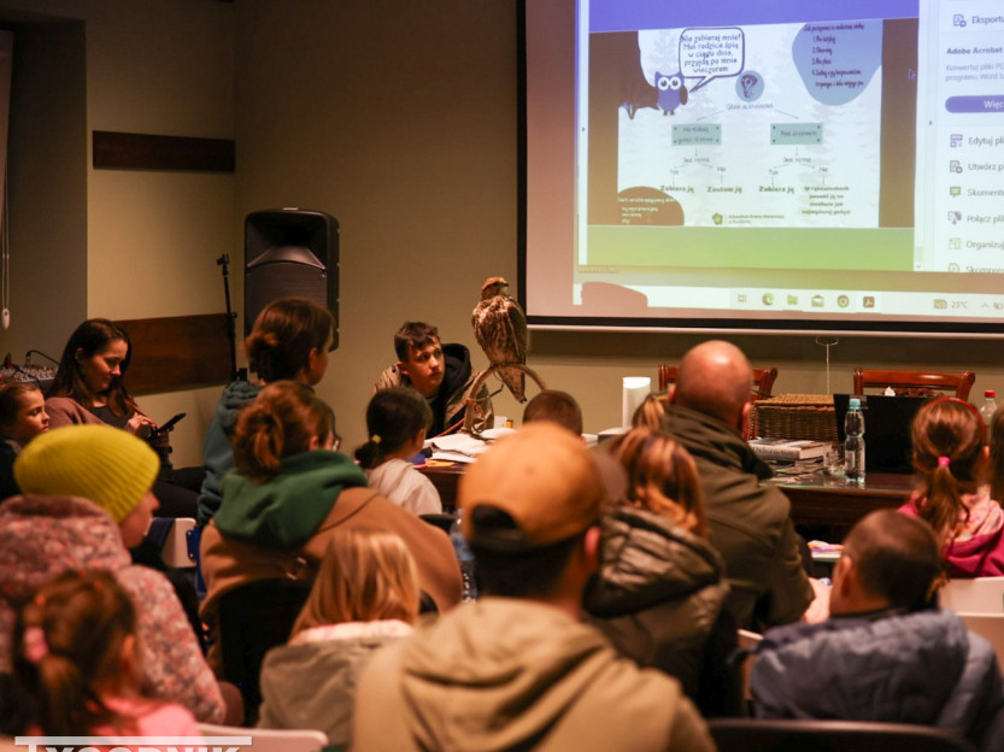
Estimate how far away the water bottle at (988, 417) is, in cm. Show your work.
Endpoints: (996, 392), (987, 435)
Real size ≈ 17.6 cm
Apparent size = √((996 − 987)² + (435 − 392)²) = 44 px
Focal length ≈ 1330 px
Distance from the camera = focal length × real size ÷ apparent size = 1330 × 17.6 ÷ 44 = 532.0 cm
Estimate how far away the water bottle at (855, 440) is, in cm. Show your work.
Endpoints: (854, 396), (854, 483)
Real size ≈ 29.2 cm
Apparent size = 483 − 396 = 87 px
Distance from the camera = focal length × real size ÷ apparent size = 1330 × 29.2 ÷ 87 = 446.4 cm
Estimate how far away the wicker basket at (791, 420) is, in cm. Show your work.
Endpoints: (754, 418), (837, 418)
Real size ≈ 30.7 cm
Apparent size = 837 − 754 = 83 px
Distance from the camera = focal length × real size ÷ apparent size = 1330 × 30.7 ÷ 83 = 491.9 cm
